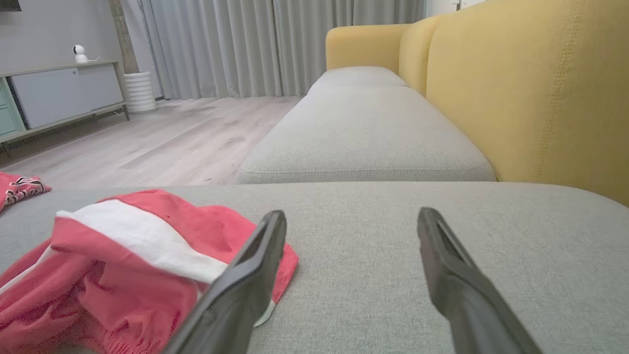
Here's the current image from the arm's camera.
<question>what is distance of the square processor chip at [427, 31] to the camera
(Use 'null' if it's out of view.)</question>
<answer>null</answer>
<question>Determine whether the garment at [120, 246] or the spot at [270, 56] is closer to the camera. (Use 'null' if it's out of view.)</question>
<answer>The garment at [120, 246], it seems.</answer>
